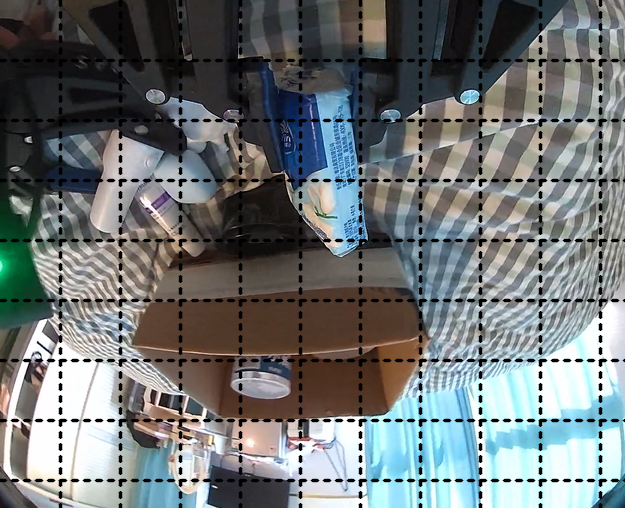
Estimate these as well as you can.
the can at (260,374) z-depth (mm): 231
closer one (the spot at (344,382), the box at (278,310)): box at (278,310)
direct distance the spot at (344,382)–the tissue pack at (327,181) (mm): 282
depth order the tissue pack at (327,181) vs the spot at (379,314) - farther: spot at (379,314)
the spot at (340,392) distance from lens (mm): 291
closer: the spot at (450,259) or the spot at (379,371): spot at (450,259)
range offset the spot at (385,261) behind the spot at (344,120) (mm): 118
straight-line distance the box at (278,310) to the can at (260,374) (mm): 102
